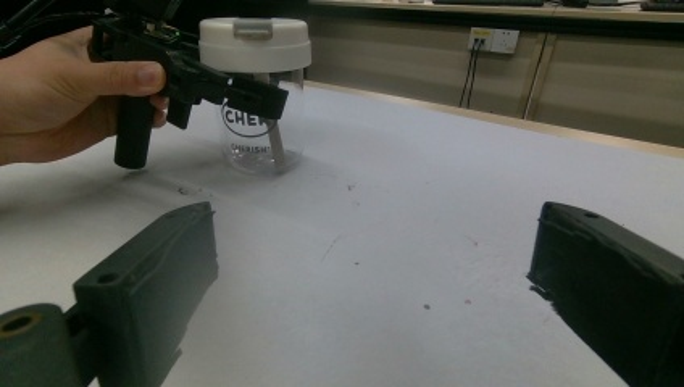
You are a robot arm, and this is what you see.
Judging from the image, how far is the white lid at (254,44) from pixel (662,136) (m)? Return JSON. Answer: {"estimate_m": 1.520}
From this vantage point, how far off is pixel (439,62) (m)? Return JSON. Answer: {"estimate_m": 1.434}
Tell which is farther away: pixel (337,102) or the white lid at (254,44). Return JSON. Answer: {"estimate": "pixel (337,102)"}
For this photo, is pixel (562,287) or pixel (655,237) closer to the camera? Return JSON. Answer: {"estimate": "pixel (562,287)"}
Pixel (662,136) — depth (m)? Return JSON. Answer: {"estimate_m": 1.202}
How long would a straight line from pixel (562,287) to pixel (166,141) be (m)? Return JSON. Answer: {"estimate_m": 0.365}
